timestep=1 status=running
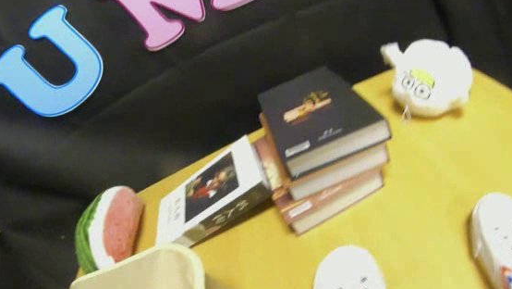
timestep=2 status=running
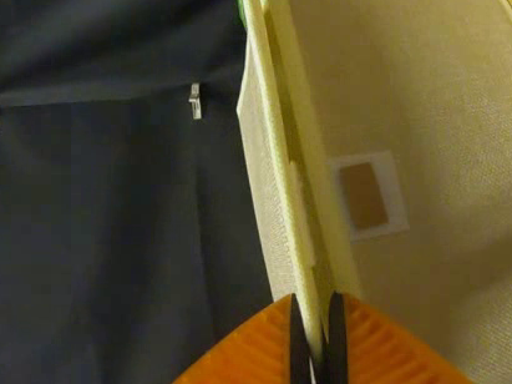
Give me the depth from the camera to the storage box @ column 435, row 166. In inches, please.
6.9 inches.
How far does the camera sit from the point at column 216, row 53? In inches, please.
44.5 inches.
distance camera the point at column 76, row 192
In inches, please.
43.4 inches.
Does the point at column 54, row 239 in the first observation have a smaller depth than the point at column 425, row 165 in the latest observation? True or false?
False.
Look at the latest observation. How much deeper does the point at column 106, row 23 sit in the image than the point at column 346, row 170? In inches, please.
30.9 inches.
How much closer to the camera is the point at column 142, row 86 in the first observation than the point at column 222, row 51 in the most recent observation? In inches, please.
12.0 inches.
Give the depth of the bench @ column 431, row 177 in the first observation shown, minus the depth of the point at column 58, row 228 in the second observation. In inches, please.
-24.8 inches.
